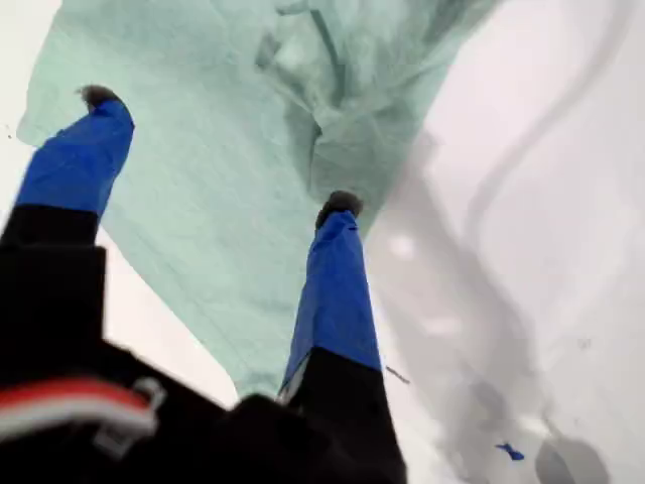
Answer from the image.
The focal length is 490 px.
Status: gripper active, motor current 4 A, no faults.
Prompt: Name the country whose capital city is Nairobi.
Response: Kenya

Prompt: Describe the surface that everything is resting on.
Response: It is a white, slightly shiny surface with some shadows and small specks on it.

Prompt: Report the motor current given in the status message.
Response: The motor current is 4 A.

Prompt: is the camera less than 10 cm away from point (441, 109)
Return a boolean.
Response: False

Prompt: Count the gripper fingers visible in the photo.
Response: There are two gripper fingers.

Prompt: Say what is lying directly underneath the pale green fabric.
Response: A white surface is underneath the pale green fabric.

